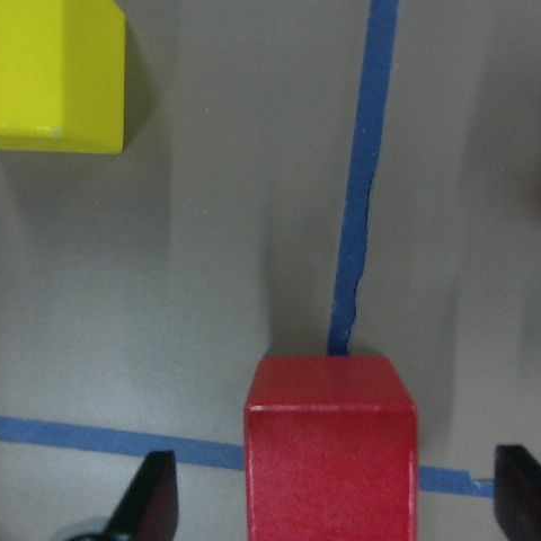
Sorting detections by x descending, would the yellow block at pixel (28, 72) come after or before an object sitting exactly at the image centre? after
Suppose the image were accidentally flipped horizontally. Would the red block at pixel (331, 444) then show up to the right or left of the yellow block at pixel (28, 72)? left
